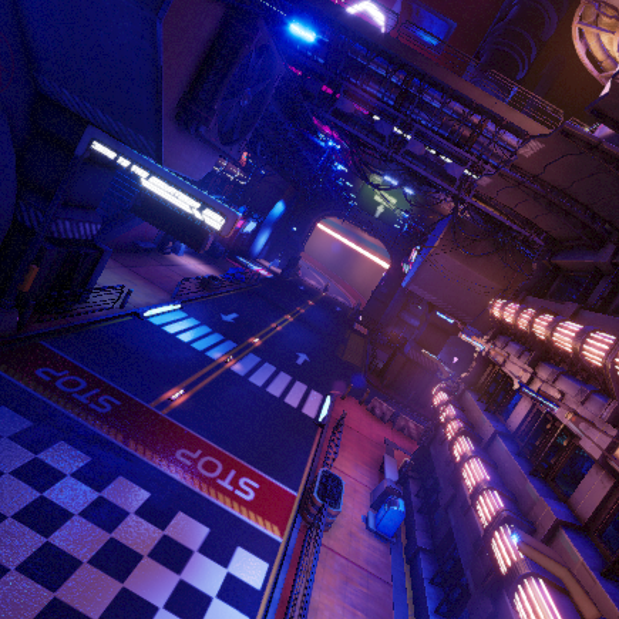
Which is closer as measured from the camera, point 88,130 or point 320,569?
point 320,569

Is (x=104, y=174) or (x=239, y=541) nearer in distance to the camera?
(x=239, y=541)

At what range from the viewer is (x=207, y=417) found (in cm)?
1766

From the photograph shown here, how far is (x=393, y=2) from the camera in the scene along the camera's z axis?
59.3 meters

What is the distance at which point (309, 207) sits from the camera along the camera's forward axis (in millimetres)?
57625

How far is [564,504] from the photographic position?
9993mm

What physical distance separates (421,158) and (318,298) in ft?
111

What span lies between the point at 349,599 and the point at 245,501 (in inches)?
160

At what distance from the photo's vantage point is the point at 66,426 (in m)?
13.4

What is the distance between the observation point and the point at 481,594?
10312 millimetres

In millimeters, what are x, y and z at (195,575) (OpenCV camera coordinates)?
(-2587, 6160, 10890)

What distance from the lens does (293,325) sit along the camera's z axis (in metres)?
38.8

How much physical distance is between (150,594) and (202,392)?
9.87 m

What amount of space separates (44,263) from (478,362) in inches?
681

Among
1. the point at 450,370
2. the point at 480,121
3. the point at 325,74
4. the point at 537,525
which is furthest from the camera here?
the point at 450,370

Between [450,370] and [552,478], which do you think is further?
[450,370]

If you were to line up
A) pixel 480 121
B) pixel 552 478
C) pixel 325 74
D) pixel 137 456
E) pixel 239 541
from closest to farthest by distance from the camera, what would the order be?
pixel 552 478, pixel 239 541, pixel 137 456, pixel 480 121, pixel 325 74

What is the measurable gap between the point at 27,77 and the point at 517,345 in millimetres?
19360

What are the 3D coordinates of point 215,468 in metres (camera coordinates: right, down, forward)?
(-2.95, 5.11, 15.01)

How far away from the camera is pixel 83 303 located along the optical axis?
2081 cm

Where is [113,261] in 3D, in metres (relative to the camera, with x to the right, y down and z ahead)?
(-11.70, -2.95, 28.51)

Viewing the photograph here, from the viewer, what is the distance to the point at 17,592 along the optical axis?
343 inches

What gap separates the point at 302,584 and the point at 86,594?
5.21 metres
